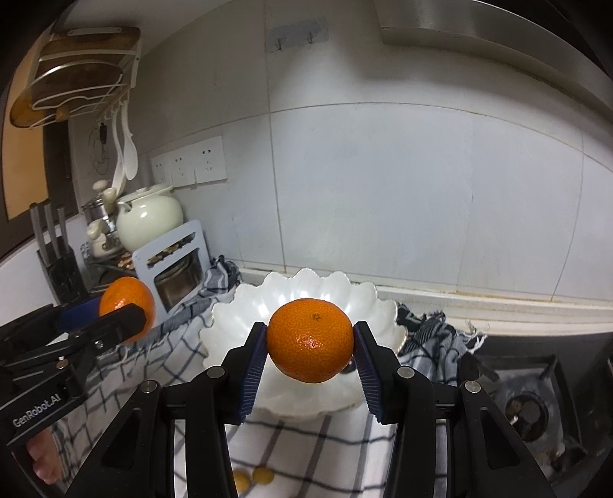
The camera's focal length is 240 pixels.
Out of the spot at (x=433, y=294) and the spot at (x=168, y=358), closest to the camera is the spot at (x=168, y=358).
The distance from the spot at (x=433, y=294) to the spot at (x=236, y=339) is 13.6 inches.
The real-world distance between the spot at (x=345, y=171) and the spot at (x=240, y=221) is approximately 9.3 inches.
The camera sees the spot at (x=339, y=410) at a depth of 7.7 inches.
The spot at (x=299, y=321) is at a depth of 4.3 inches.
